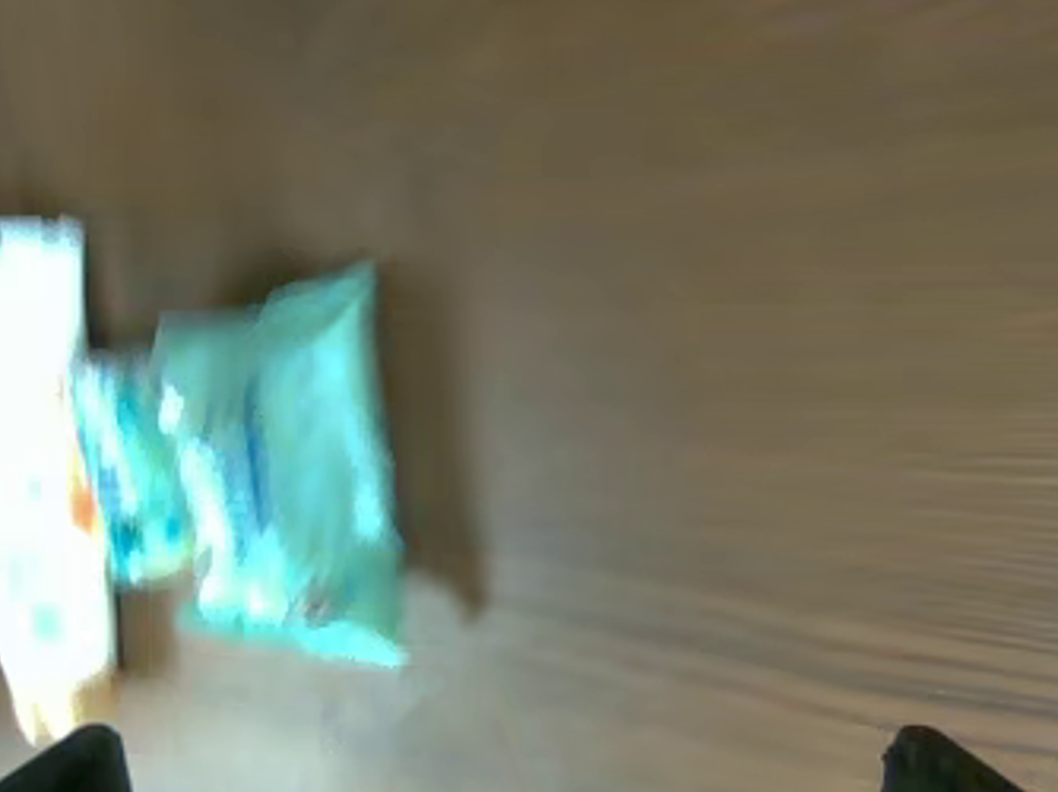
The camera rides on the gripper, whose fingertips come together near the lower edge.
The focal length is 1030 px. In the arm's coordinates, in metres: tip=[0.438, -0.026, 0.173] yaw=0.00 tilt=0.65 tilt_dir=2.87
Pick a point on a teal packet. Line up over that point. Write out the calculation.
Teal packet: pixel (277, 470)
Spot straight below the gripper: (961, 390)
Error right in the image ≈ -0.197 m
Error up in the image ≈ -0.050 m
Image right, in the arm's axes = (cos(yaw), sin(yaw)) = (cos(0.00), sin(0.00)) = (1.000, 0.000)
Image up, in the arm's axes = (-sin(yaw), cos(yaw)) = (0.000, 1.000)
Move = error right · image right + error up · image up = -0.197 · (1.000, 0.000) + (-0.050) · (0.000, 1.000) = (-0.197, -0.050) m
New position = tip + move = (0.438, -0.026) + (-0.197, -0.050) = (0.241, -0.076) m
Distance to move = √((-0.197)² + (-0.050)²) = 0.203 m
Lined up before moving (within 0.02 m)? 0.203 ≥ 0.02, so no
